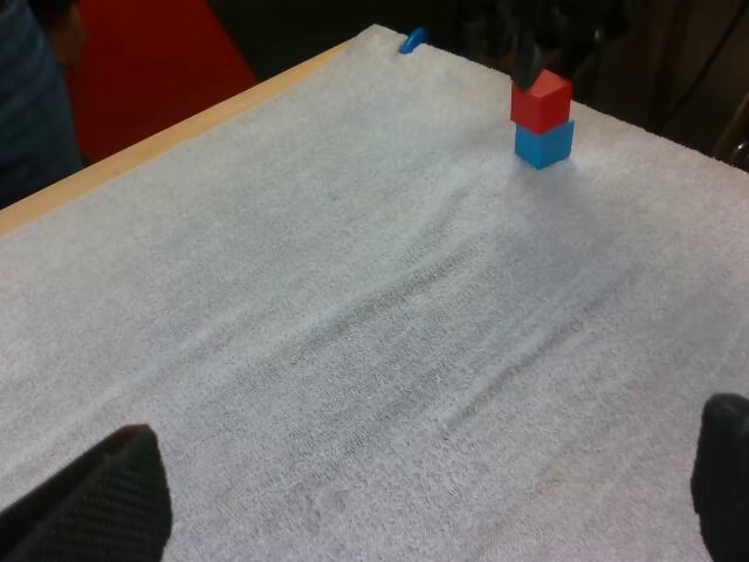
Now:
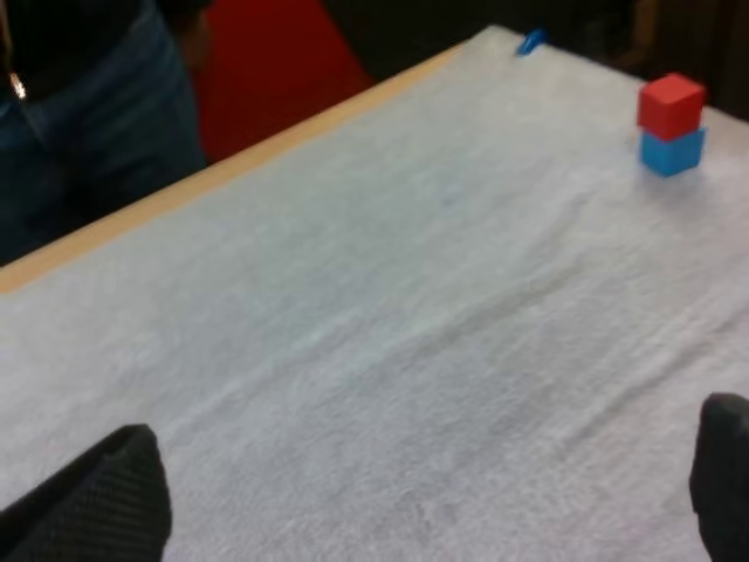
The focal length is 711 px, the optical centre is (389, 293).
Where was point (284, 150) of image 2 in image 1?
[167, 148]
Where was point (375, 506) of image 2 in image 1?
[265, 499]
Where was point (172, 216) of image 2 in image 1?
[47, 218]
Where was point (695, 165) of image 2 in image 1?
[566, 157]
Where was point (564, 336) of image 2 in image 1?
[447, 322]
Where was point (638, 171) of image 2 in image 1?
[514, 163]
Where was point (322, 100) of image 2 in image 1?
[209, 98]
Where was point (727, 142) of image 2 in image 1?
[594, 133]
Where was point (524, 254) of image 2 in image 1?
[409, 245]
